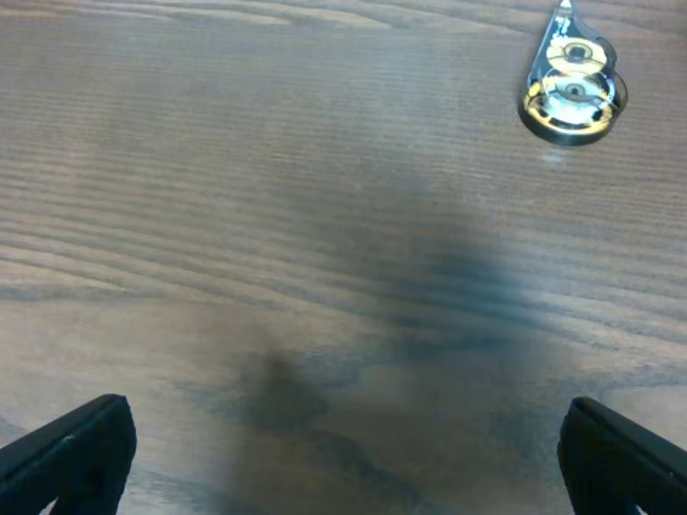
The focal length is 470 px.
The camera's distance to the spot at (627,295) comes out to 187 millimetres.
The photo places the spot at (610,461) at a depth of 78 millimetres.
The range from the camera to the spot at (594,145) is 222 millimetres.
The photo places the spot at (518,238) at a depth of 202 millimetres.
